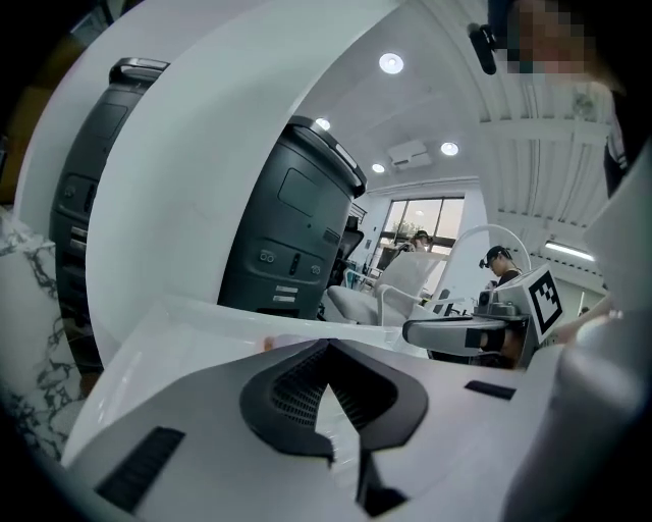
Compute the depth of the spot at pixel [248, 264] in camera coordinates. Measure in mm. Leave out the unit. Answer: 465
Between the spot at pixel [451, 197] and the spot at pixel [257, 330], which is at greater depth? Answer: spot at pixel [451, 197]
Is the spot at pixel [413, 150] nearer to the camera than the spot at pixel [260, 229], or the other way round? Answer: spot at pixel [260, 229]
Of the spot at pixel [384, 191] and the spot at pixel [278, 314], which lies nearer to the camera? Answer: spot at pixel [278, 314]
